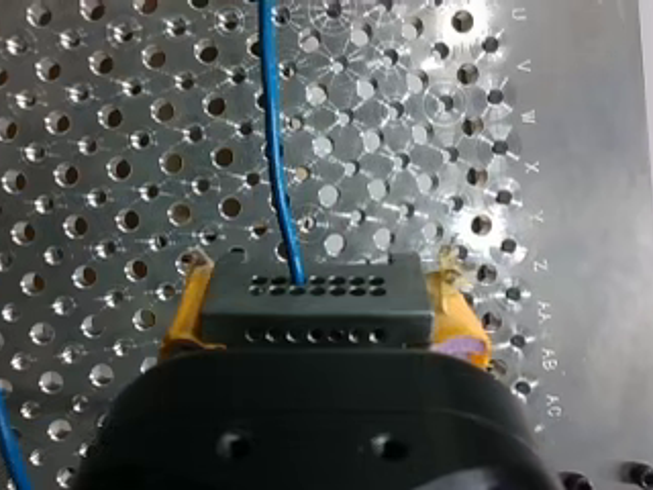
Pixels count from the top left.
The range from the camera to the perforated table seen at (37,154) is 235 mm.
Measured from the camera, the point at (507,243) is 253 mm away.
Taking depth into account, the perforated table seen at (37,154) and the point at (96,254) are 44 mm apart.
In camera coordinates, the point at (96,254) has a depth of 240 mm.
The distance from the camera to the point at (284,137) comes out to 242 mm.
